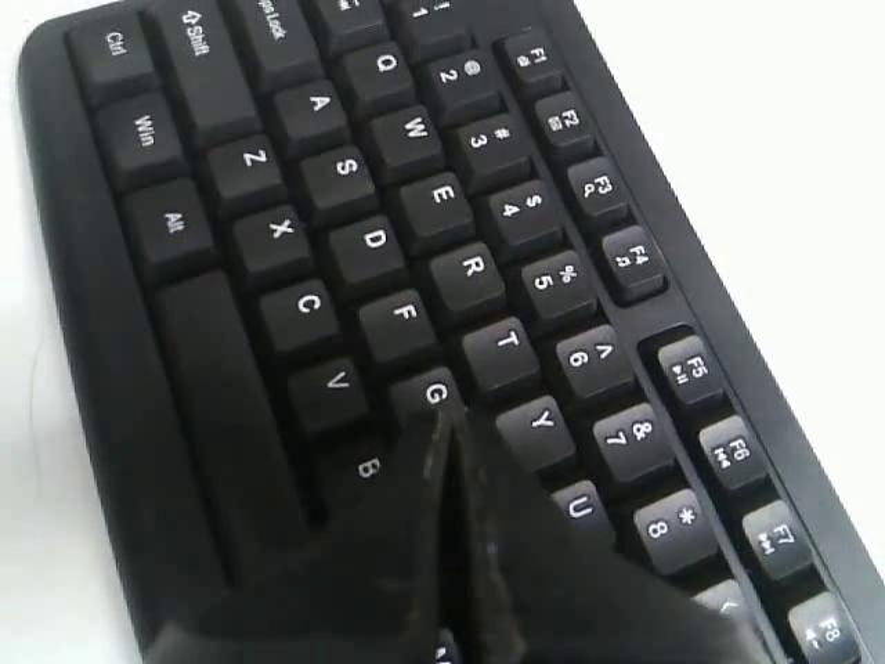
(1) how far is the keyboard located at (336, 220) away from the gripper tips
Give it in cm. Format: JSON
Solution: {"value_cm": 7.0}
